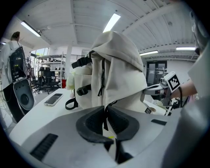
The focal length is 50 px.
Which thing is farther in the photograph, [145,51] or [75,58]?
[75,58]

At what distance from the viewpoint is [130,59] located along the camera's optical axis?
0.504 ft

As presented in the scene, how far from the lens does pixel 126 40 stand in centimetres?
13.8

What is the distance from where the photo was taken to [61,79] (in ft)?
6.700

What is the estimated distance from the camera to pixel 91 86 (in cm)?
17.2

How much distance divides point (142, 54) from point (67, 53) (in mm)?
4623

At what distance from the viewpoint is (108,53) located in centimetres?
12.3

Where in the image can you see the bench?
(36, 115)

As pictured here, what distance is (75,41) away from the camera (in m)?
2.133

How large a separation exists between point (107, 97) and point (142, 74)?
202mm

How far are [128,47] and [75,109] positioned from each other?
1.186 feet

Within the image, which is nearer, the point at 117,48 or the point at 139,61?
the point at 117,48

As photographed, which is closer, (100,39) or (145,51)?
(100,39)

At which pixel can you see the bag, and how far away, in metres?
(121, 75), 0.148 metres

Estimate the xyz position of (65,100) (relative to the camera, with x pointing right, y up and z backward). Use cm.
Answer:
(-26.4, -11.9, -26.5)

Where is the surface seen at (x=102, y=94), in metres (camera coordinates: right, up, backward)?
(-0.007, -0.034, -0.142)

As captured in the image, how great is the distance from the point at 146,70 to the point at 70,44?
6.464 m

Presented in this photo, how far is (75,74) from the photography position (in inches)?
6.90

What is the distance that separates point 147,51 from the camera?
7.494 ft
